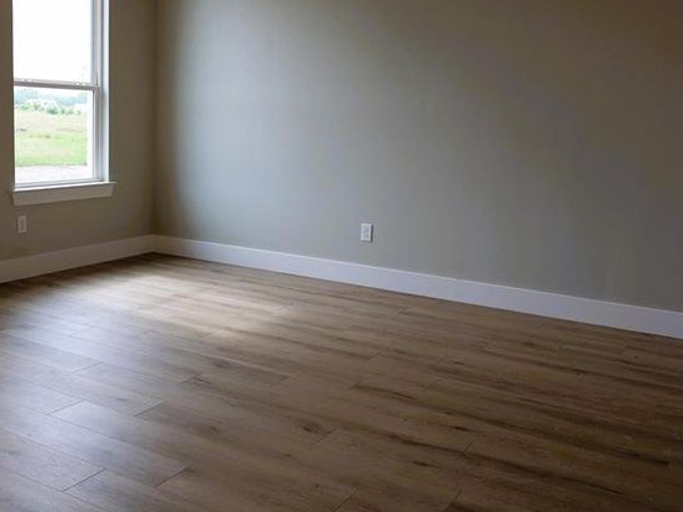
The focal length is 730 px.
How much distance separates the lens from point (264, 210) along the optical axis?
542 cm

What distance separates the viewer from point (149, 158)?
5.77 metres

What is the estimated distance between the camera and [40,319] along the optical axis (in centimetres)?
386

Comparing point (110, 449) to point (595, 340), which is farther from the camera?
point (595, 340)

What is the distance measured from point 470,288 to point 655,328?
105cm

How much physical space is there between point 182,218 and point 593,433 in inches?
148

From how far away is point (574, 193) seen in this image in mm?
4420

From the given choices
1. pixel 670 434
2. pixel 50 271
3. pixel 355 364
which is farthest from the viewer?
pixel 50 271

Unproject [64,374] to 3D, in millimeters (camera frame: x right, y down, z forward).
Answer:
(-1204, 516, 3109)

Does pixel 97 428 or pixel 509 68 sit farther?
pixel 509 68

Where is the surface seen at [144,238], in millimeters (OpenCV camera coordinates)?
(-1602, -144, 5814)

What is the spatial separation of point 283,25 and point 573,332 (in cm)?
279

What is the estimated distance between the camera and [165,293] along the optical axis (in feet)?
15.0

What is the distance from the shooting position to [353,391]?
3162 mm

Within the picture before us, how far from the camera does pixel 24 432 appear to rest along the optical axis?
2.54 m

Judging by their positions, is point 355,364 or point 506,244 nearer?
point 355,364

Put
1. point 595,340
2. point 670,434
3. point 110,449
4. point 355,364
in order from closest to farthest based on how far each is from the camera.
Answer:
point 110,449 → point 670,434 → point 355,364 → point 595,340

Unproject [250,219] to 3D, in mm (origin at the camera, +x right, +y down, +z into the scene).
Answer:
(-689, -276, 5482)

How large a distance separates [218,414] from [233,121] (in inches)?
122

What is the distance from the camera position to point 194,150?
18.5 feet

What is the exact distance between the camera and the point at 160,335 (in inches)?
146

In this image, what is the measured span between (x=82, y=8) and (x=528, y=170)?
3.29m

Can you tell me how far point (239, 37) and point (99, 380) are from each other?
10.2ft
